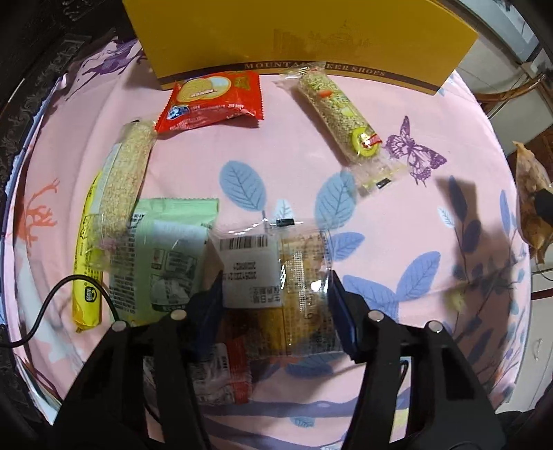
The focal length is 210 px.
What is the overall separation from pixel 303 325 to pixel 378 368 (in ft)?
0.160

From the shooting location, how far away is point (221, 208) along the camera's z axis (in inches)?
5.39

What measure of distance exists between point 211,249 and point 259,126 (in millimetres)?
101

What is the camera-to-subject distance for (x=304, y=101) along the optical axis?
0.162 m

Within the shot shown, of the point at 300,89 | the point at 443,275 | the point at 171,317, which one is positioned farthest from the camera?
the point at 300,89

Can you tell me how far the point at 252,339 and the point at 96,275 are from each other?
13.2cm

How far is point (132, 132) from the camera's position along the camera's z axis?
0.131 meters

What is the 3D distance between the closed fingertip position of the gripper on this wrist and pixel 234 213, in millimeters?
47

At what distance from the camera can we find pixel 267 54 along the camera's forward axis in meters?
0.146

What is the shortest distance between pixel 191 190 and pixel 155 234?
4.1 cm

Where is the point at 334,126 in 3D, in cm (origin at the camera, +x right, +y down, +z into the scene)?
(4.3, -6.8, 14.0)

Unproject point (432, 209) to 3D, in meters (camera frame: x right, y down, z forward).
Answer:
(0.129, -0.009, 0.141)

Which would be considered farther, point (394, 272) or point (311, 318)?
point (394, 272)

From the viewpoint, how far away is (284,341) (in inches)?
3.56

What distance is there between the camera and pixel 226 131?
0.501ft

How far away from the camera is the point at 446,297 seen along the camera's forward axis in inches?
4.75

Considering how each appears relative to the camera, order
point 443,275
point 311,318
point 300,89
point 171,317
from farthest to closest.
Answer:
point 300,89 > point 443,275 > point 311,318 > point 171,317

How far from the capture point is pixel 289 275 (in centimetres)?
9.9

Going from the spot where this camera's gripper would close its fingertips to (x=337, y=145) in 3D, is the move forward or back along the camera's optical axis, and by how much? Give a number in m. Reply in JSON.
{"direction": "forward", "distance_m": 0.021}

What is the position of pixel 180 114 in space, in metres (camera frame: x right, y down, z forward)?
(-0.073, -0.081, 0.137)

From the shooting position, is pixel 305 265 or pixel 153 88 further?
pixel 153 88

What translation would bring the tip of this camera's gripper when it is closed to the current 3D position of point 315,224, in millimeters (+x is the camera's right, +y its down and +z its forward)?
(26, -32, 5)

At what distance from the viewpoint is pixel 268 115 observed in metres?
0.157

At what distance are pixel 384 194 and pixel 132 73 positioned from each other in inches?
12.46

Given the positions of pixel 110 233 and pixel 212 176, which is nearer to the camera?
pixel 110 233

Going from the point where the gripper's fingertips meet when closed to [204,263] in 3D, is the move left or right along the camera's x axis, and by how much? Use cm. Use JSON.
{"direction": "left", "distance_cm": 4.1}

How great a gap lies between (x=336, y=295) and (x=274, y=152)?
0.346 feet
